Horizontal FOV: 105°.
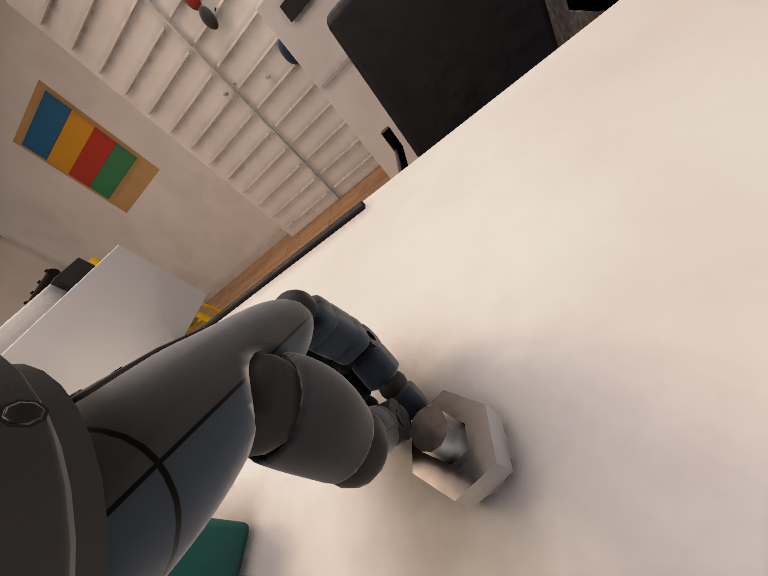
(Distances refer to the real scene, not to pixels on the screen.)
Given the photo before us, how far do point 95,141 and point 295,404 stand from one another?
154.14 inches

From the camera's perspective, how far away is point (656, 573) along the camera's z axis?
0.080 metres

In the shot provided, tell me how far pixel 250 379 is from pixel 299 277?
0.314 meters

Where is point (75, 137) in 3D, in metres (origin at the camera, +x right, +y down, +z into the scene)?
(-2.762, -1.347, 2.644)

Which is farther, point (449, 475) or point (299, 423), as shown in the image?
point (449, 475)

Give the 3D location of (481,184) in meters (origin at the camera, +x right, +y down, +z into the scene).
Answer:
(0.077, -0.082, 0.234)

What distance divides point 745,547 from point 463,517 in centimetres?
7.6

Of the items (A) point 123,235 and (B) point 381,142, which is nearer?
(B) point 381,142

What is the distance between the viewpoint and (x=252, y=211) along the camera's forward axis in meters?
3.225

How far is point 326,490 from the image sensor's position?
0.533 ft

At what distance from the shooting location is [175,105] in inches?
92.05

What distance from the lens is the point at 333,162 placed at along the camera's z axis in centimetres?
265.5

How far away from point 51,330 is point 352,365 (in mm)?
556

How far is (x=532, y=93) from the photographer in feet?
0.863

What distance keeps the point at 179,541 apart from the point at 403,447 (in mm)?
118

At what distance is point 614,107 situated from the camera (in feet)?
0.619

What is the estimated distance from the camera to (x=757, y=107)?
0.434 ft

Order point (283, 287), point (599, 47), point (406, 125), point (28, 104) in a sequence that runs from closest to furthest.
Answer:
point (599, 47) < point (283, 287) < point (406, 125) < point (28, 104)

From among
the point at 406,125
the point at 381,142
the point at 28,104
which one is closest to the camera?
the point at 406,125

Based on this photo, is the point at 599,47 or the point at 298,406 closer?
the point at 298,406

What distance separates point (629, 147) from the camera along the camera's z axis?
0.538 feet

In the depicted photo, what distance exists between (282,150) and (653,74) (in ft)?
9.362

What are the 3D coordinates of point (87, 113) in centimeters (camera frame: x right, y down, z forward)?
(-254.6, -149.8, 253.6)
